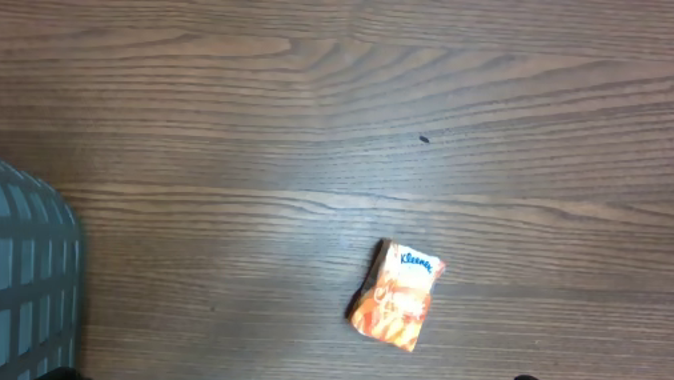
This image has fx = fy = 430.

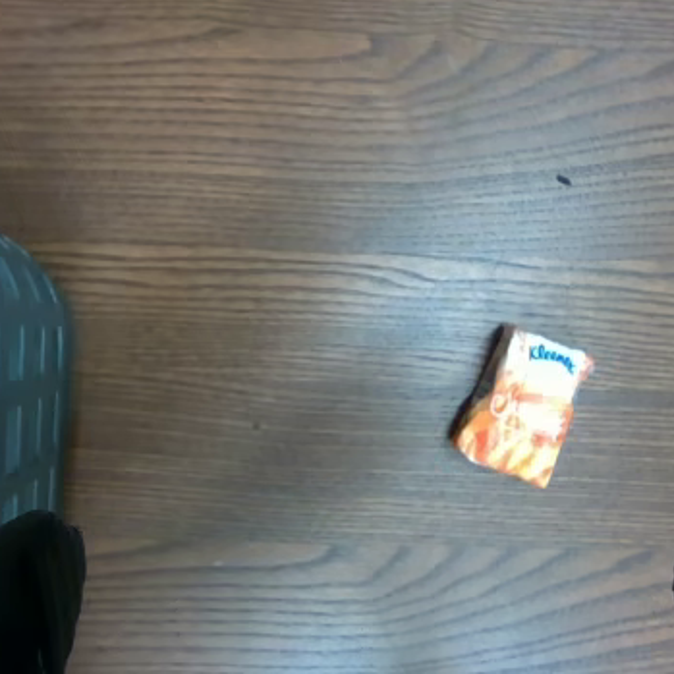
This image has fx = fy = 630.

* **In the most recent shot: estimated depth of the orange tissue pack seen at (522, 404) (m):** 0.323
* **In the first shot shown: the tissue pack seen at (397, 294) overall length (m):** 0.074
